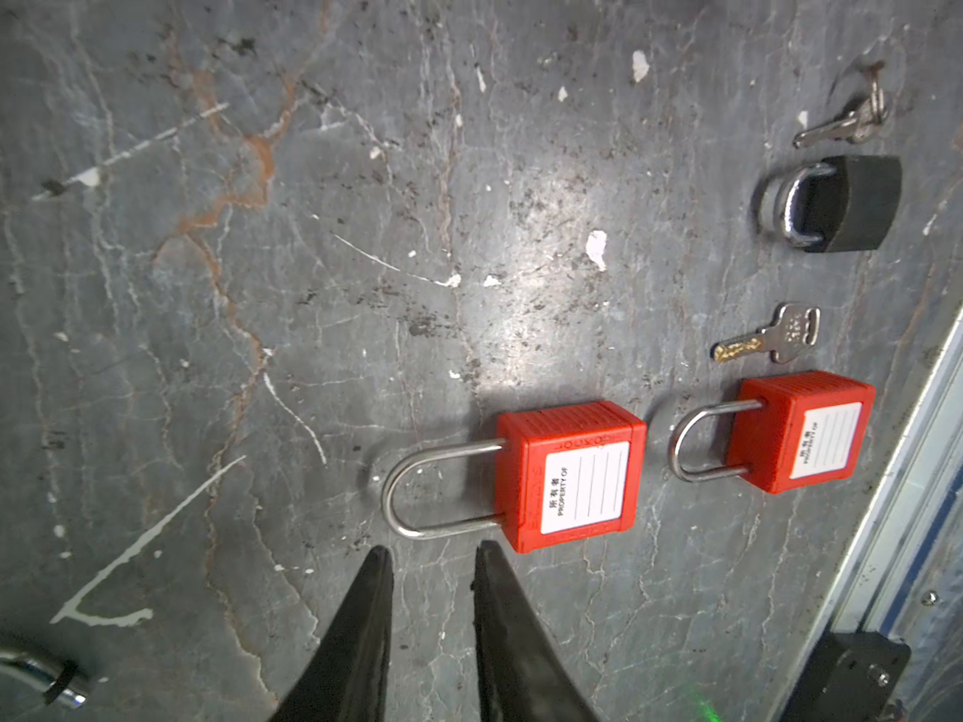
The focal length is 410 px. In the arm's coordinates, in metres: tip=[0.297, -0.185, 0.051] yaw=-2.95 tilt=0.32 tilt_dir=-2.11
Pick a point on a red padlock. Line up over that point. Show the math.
Red padlock: pixel (569, 479)
Going straight down, the gripper lands at: (404, 483)
Offset right in the picture: about 0.050 m
Offset up in the picture: about 0.002 m
Picture right, in the arm's axes = (cos(yaw), sin(yaw)) = (cos(-2.95), sin(-2.95)) = (-0.982, -0.190)
Picture up, in the arm's axes = (-sin(yaw), cos(yaw)) = (0.190, -0.982)
Move = offset right * picture right + offset up * picture up = 0.050 * (-0.982, -0.190) + 0.002 * (0.190, -0.982) = (-0.049, -0.011) m
New position = tip + move = (0.297, -0.185) + (-0.049, -0.011) = (0.248, -0.196) m
Length of the move = sqrt((-0.049)^2 + (-0.011)^2) = 0.050 m
Lined up already (within 0.02 m)? 0.050 >= 0.02, so no
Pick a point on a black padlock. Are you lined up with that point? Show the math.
Black padlock: pixel (839, 203)
Going straight down, the gripper lands at: (404, 483)
Offset right in the picture: about 0.157 m
Offset up in the picture: about 0.083 m
Picture right, in the arm's axes = (cos(yaw), sin(yaw)) = (cos(-2.95), sin(-2.95)) = (-0.982, -0.190)
Picture up, in the arm's axes = (-sin(yaw), cos(yaw)) = (0.190, -0.982)
Move = offset right * picture right + offset up * picture up = 0.157 * (-0.982, -0.190) + 0.083 * (0.190, -0.982) = (-0.138, -0.111) m
New position = tip + move = (0.297, -0.185) + (-0.138, -0.111) = (0.159, -0.296) m
Length of the move = sqrt((-0.138)^2 + (-0.111)^2) = 0.177 m
Lined up (within 0.02 m)? 0.177 >= 0.02, so no
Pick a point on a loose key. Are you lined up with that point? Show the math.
Loose key: pixel (770, 340)
Going straight down, the gripper lands at: (404, 483)
Offset right in the picture: about 0.149 m
Offset up in the picture: about 0.035 m
Picture right, in the arm's axes = (cos(yaw), sin(yaw)) = (cos(-2.95), sin(-2.95)) = (-0.982, -0.190)
Picture up, in the arm's axes = (-sin(yaw), cos(yaw)) = (0.190, -0.982)
Move = offset right * picture right + offset up * picture up = 0.149 * (-0.982, -0.190) + 0.035 * (0.190, -0.982) = (-0.140, -0.063) m
New position = tip + move = (0.297, -0.185) + (-0.140, -0.063) = (0.157, -0.248) m
Length of the move = sqrt((-0.140)^2 + (-0.063)^2) = 0.154 m
Lined up (within 0.02 m)? 0.154 >= 0.02, so no
